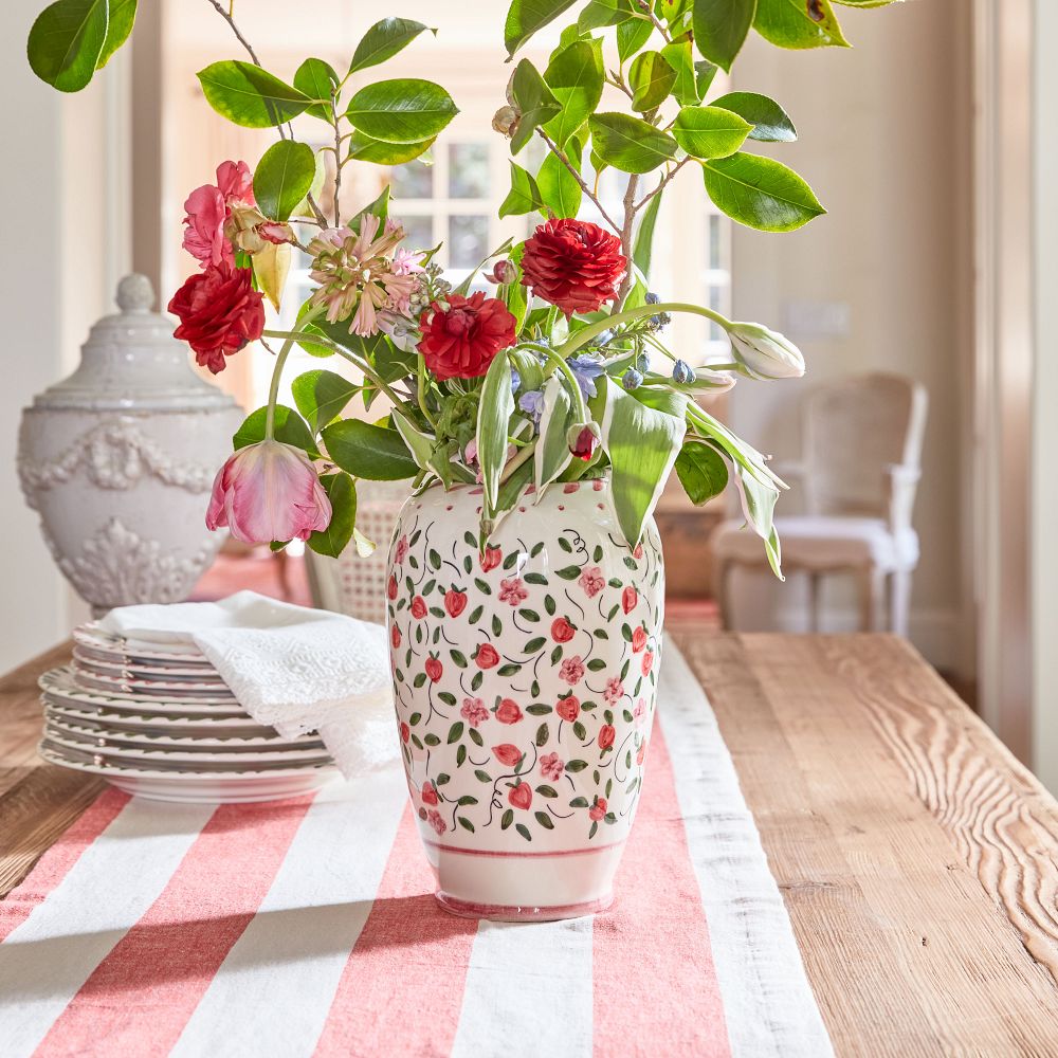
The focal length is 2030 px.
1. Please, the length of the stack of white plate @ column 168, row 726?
0.26 m
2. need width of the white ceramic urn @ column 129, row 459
0.24 m
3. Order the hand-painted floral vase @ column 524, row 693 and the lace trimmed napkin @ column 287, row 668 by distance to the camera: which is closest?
the hand-painted floral vase
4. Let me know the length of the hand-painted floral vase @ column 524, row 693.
0.30 m
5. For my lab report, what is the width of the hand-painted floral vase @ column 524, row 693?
0.18 m
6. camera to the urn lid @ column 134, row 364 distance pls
2.41 m
